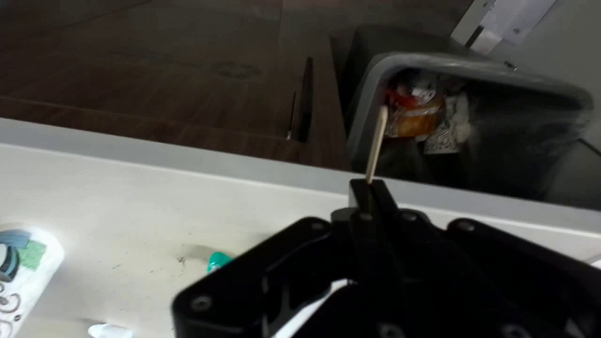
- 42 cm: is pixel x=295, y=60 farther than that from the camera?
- yes
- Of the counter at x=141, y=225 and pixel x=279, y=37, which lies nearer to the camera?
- The counter at x=141, y=225, by the look of it.
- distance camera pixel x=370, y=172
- About 16.5 cm.
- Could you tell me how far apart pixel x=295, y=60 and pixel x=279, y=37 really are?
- About 17.6 cm, straight-line.
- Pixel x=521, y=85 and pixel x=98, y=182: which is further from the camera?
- Pixel x=521, y=85 is the more distant one.
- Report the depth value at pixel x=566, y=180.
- I'd say 61.7 cm.
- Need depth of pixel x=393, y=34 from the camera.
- 87.3 cm.
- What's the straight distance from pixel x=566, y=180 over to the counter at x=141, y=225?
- Around 68.9 cm.
